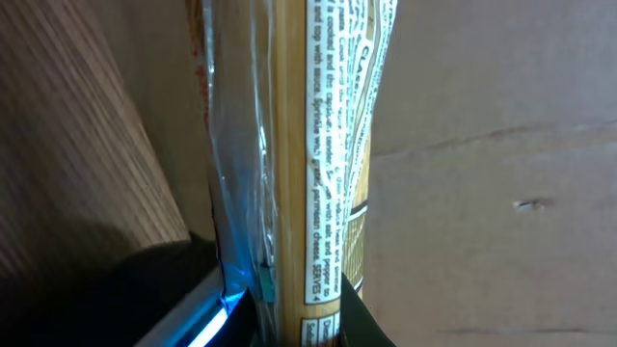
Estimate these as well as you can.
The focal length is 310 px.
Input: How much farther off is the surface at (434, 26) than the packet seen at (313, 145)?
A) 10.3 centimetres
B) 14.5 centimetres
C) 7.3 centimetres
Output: A
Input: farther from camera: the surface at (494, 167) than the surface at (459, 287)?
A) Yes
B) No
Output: B
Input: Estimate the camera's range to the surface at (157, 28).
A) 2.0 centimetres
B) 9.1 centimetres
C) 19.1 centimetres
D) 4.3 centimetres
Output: C
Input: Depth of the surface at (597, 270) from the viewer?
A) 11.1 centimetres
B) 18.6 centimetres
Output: B
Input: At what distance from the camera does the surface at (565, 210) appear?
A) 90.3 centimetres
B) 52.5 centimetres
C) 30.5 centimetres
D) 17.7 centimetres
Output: D
